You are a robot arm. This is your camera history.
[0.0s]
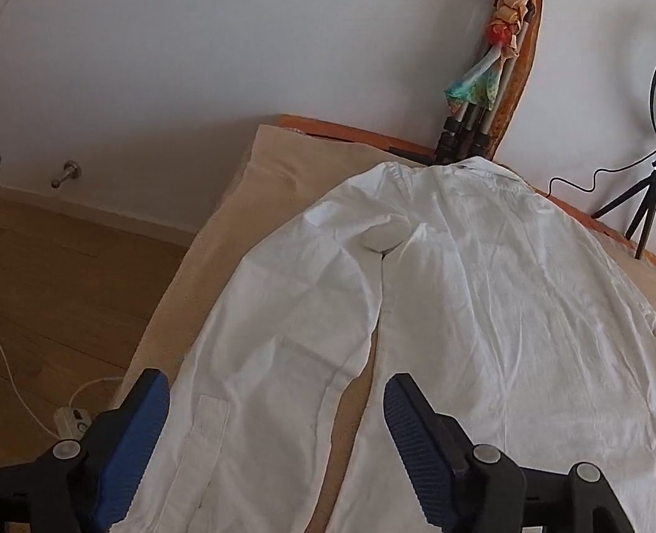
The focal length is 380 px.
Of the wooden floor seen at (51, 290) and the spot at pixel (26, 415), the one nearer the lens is the spot at pixel (26, 415).
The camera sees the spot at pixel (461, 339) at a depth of 26.4 centimetres.
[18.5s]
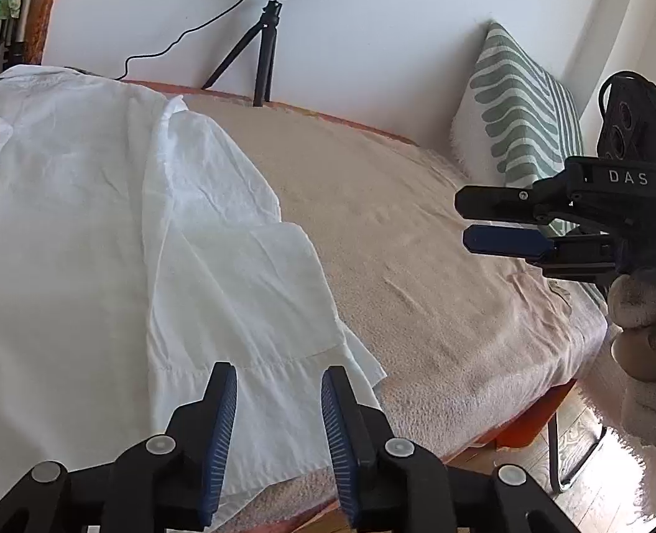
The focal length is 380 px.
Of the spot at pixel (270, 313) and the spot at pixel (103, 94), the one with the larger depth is the spot at pixel (103, 94).
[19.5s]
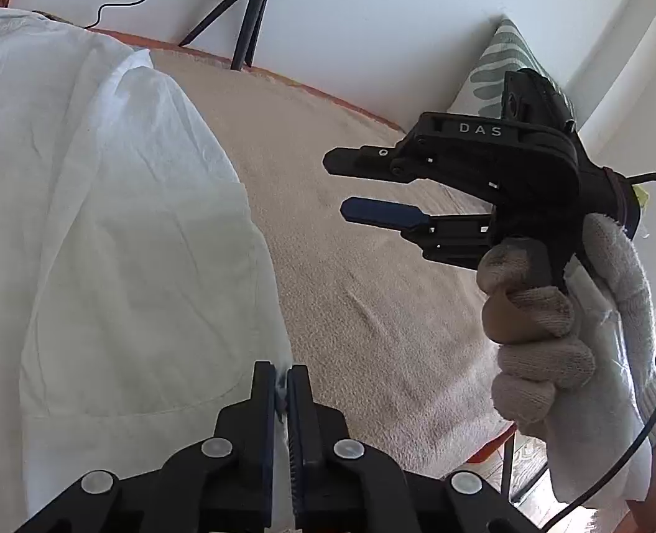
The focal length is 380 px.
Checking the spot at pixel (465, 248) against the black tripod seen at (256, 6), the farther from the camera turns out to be the black tripod seen at (256, 6).
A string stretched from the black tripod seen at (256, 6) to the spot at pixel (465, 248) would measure 46.4 centimetres.
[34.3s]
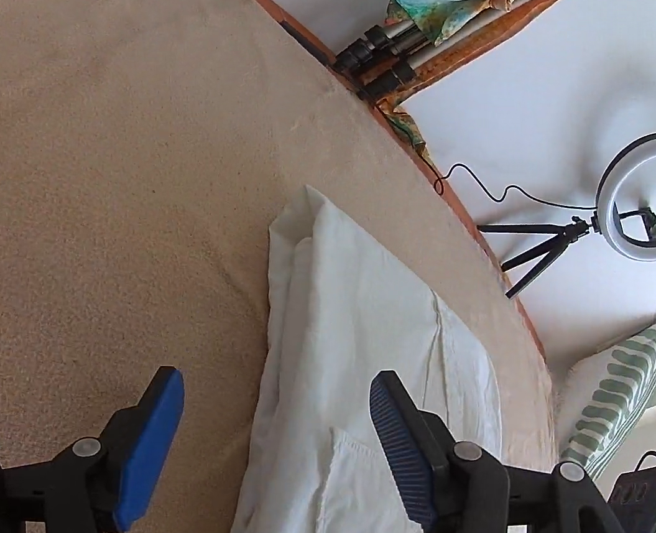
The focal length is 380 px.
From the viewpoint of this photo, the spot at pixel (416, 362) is 22.1 centimetres away.
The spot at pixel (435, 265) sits 37.2 centimetres from the camera.
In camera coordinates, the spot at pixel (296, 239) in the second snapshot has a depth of 27.7 centimetres.
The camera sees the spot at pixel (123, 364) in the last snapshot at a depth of 11.7 centimetres.
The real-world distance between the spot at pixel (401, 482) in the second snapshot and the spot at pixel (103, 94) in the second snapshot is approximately 52.5 centimetres.
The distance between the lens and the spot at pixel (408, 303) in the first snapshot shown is 28.7 centimetres.
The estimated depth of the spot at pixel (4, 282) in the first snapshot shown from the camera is 59.1 centimetres.
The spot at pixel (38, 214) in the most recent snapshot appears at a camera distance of 10.8 centimetres.
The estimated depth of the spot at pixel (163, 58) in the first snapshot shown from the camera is 53.4 centimetres.
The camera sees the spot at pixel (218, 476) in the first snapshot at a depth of 18.2 centimetres.
